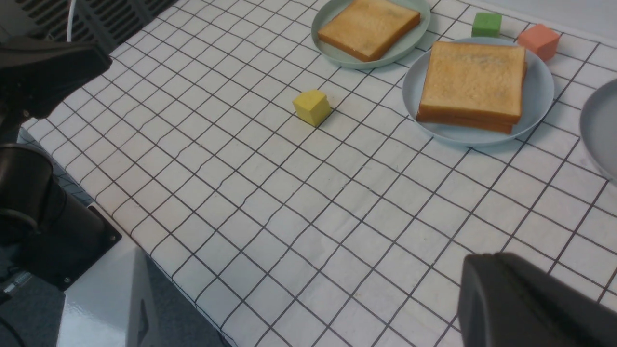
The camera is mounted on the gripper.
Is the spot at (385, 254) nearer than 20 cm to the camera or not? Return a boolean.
false
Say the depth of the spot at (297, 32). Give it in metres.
0.771 m, roughly.
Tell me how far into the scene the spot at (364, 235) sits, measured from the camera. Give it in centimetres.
I'd say 52.0 cm.
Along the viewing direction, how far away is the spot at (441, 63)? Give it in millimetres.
Depth: 580 mm.
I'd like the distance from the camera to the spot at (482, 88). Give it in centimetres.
54.5 cm or so.
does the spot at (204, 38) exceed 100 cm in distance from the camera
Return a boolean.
false
